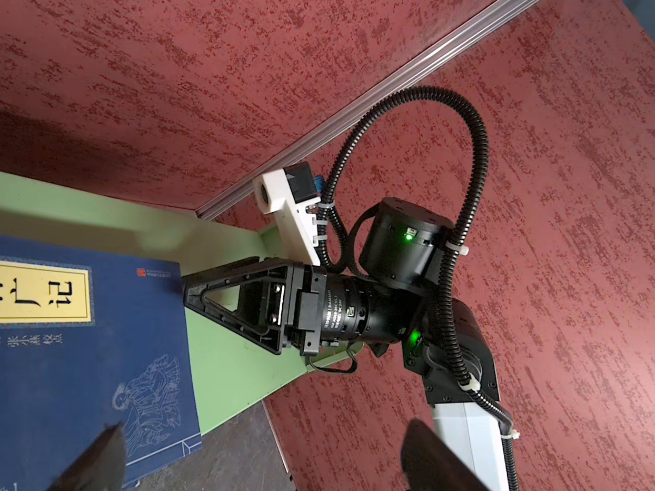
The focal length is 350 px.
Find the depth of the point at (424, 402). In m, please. Somewhere near 0.801 m.
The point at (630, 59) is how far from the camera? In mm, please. Estimated at 711 mm.
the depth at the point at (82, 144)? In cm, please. 48.4 cm, roughly.
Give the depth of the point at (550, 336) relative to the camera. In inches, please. It's 29.2 in away.
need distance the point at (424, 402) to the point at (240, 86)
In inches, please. I'd say 27.2 in.
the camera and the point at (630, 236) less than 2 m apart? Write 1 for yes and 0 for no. 1
